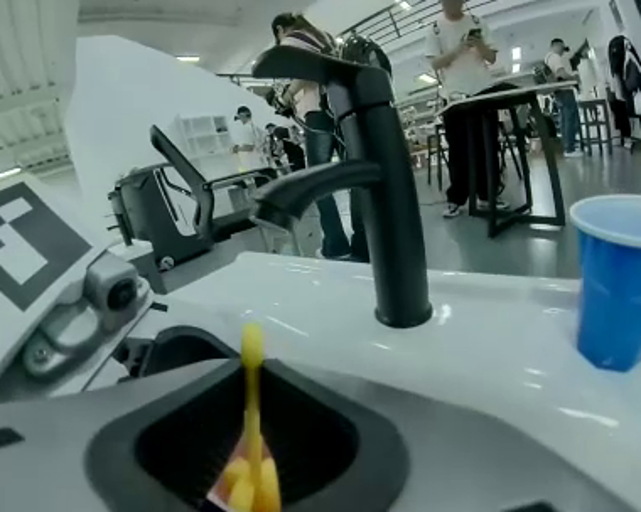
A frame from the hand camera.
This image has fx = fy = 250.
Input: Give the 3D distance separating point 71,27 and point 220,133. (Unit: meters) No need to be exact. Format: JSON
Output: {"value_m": 2.9}
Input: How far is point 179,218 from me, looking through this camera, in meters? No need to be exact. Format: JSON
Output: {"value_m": 2.3}
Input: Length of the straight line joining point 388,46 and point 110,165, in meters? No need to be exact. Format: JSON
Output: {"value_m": 5.8}
